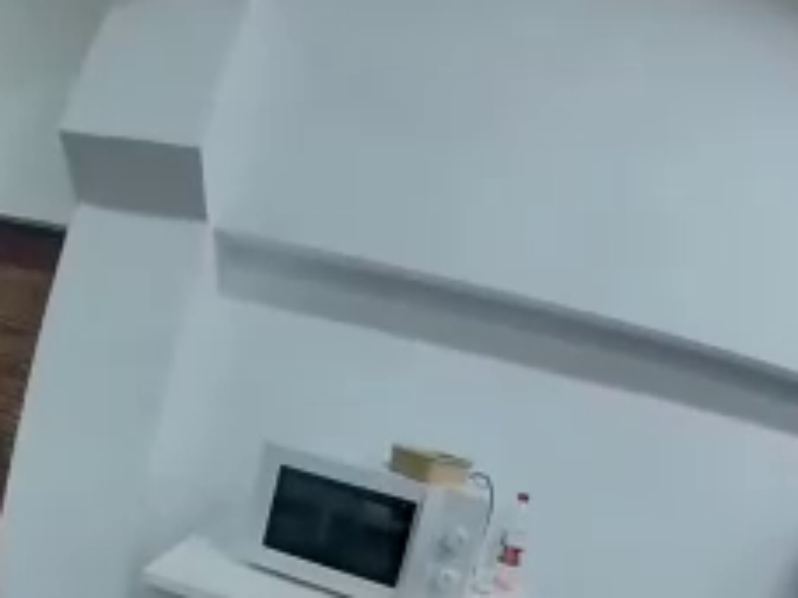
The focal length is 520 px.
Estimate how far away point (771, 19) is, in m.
1.30
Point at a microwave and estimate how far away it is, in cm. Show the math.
Pixel: (386, 540)
Edge pixels: (250, 505), (477, 562)
Apparent size = √((477 − 250)² + (562 − 505)²) = 234 px
Actual size ≈ 43.4 cm
Distance = focal length × actual size / apparent size = 520 × 43.4 / 234 = 96.4 cm
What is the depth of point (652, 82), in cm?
129.6
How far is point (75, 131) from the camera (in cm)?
118.0
